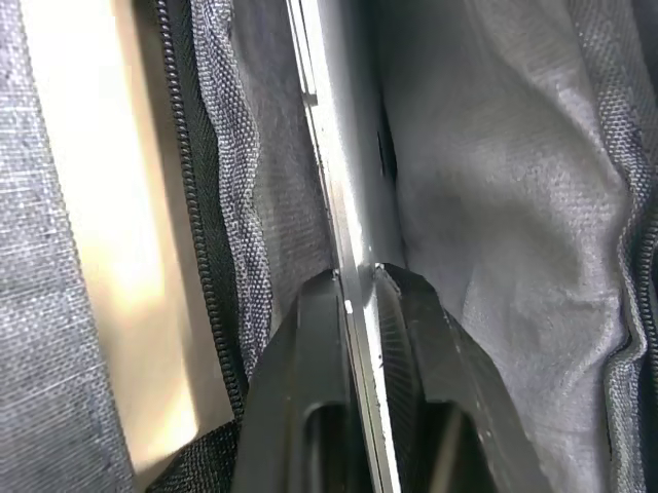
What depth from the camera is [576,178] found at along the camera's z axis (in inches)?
3.41

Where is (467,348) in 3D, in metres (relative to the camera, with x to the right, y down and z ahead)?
(0.023, 0.018, 0.068)

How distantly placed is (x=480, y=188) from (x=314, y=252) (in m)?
0.05

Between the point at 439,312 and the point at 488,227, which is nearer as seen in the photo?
the point at 439,312

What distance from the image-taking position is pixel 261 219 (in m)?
0.10

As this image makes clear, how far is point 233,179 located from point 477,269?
76 millimetres

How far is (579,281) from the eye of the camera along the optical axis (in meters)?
0.09

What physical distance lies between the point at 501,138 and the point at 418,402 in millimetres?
69

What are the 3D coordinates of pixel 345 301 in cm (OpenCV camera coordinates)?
(0.4, 1.3, 9.2)

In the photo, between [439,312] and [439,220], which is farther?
[439,220]

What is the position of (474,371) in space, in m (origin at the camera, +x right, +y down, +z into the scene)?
(0.024, 0.020, 0.065)

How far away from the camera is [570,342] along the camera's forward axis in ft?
0.33

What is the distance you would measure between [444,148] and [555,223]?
3.9 cm

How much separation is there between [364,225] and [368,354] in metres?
0.03

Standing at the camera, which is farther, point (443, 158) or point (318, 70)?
point (443, 158)

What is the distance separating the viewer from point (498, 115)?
9.9cm

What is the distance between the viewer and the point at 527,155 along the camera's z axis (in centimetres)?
9.3

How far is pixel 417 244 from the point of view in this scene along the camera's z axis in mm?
145

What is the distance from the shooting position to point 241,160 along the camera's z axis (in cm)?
9.7

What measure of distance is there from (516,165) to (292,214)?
0.06m

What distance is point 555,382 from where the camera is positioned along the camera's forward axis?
0.10 metres
